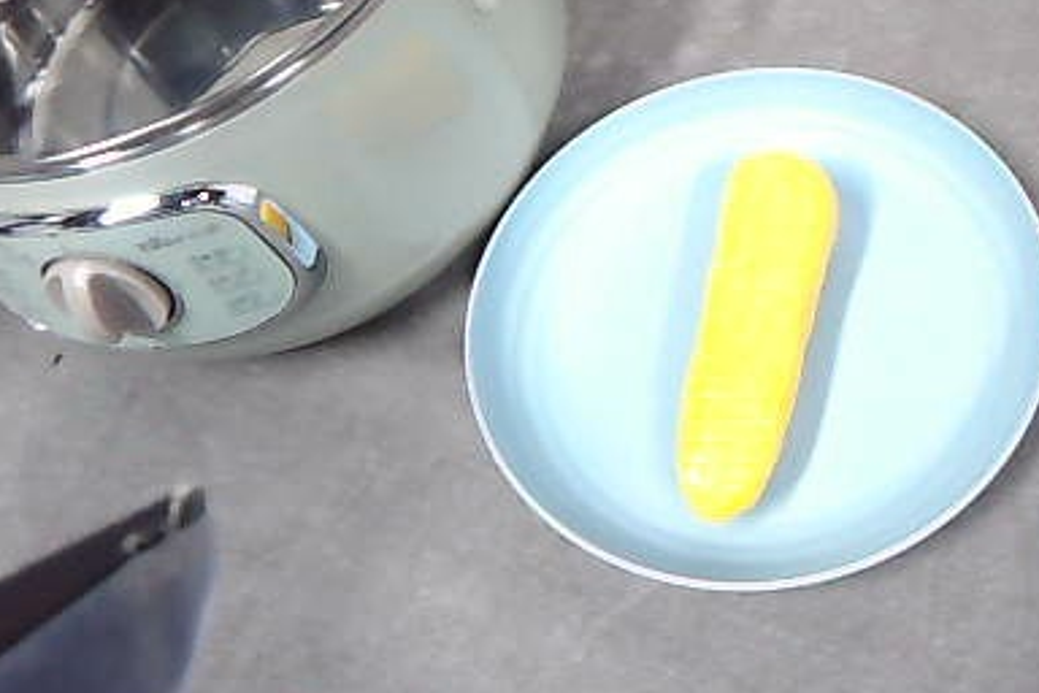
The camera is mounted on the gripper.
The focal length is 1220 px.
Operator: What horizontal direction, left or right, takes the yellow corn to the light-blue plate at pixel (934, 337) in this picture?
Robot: Right
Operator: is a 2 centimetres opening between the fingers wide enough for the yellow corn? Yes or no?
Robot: No
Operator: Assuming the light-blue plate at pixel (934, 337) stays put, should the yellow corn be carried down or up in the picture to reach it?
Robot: Down
